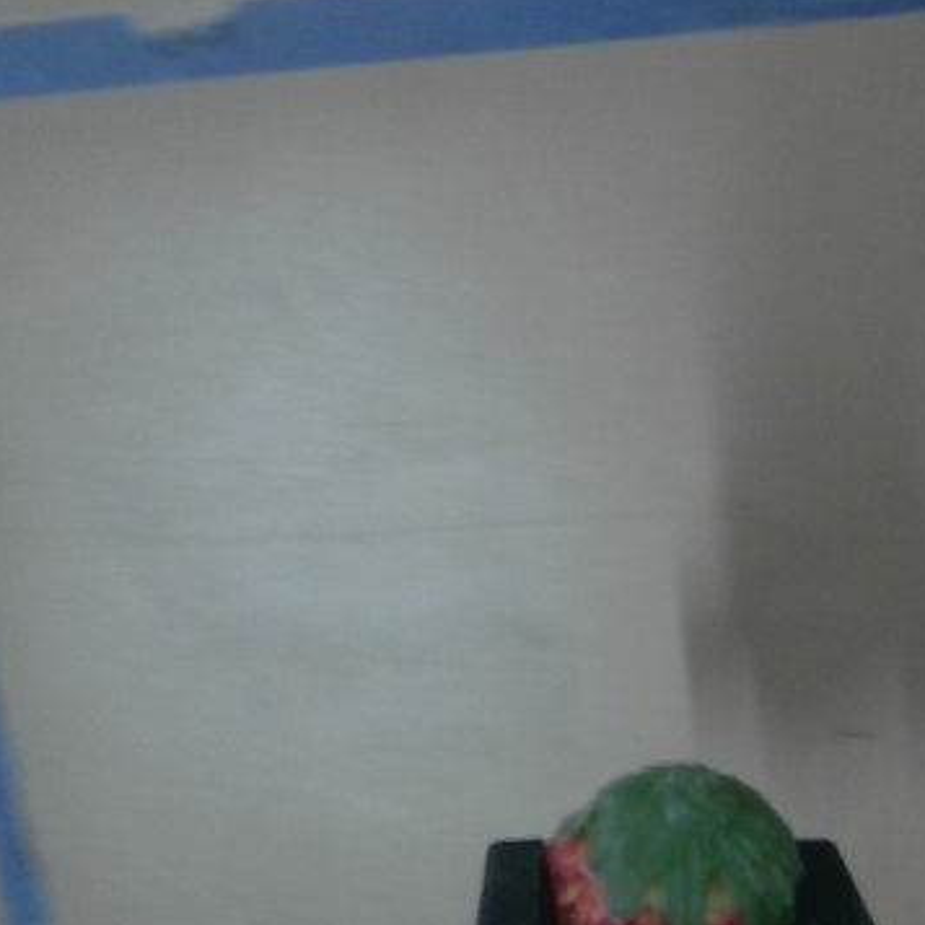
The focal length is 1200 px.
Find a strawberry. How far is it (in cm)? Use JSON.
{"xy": [674, 871], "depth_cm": 13.0}
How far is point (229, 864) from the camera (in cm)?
21.6
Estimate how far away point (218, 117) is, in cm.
17.8
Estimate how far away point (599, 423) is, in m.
0.182
